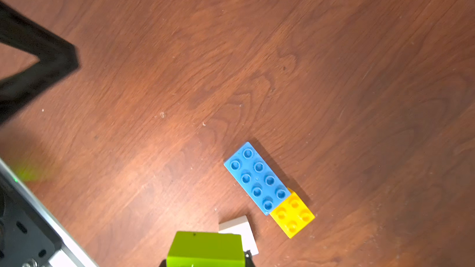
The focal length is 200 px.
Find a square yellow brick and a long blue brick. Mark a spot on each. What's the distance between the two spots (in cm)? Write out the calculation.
Square yellow brick: at (292, 215), depth ≈ 19.0 cm
Long blue brick: at (247, 168), depth ≈ 18.8 cm
Gap across the image ≈ 6.1 cm
Depth gap = 19.0 - 18.8 = 0.2 cm
Distance = √(gap across the image² + depth gap²) = √(6.1² + 0.2²) = 6.1 cm
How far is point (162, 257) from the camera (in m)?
0.216
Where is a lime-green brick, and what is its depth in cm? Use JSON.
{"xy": [205, 256], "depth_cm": 7.8}
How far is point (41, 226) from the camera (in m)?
0.207
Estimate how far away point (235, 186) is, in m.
0.208
